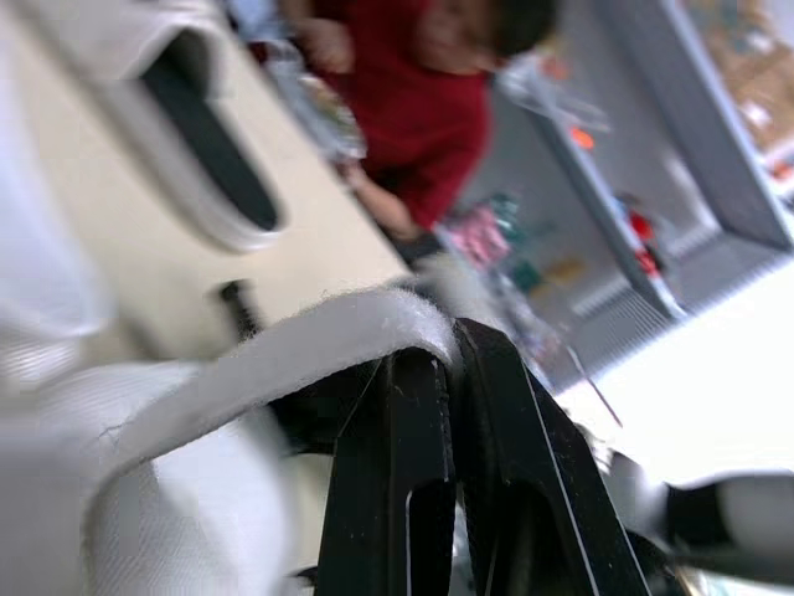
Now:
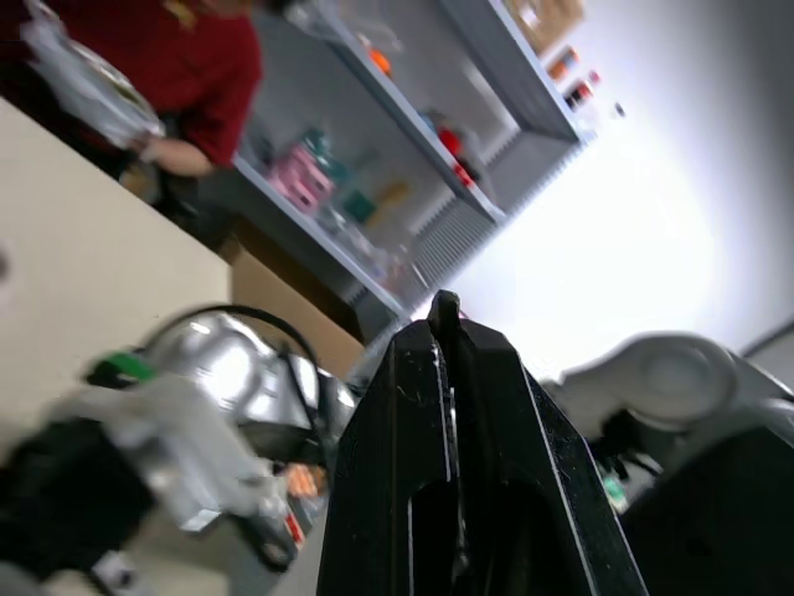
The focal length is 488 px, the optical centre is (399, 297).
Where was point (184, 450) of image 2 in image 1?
hidden
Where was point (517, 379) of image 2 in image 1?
on the gripper
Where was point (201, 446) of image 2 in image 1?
hidden
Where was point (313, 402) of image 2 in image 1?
hidden
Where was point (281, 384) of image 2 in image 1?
hidden
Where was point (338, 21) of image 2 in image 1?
[549, 97]
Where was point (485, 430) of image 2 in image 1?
on the gripper
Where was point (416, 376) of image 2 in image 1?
on the gripper
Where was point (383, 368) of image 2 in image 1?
on the gripper
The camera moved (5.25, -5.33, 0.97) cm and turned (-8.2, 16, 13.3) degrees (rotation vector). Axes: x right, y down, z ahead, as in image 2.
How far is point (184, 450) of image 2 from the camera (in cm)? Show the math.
Match in image 1: hidden, so can't triangulate
Depth ≈ 14.6 cm
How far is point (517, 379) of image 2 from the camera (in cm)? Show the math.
Match in image 1: it moves with the camera, so can't triangulate
Depth ≈ 7.1 cm
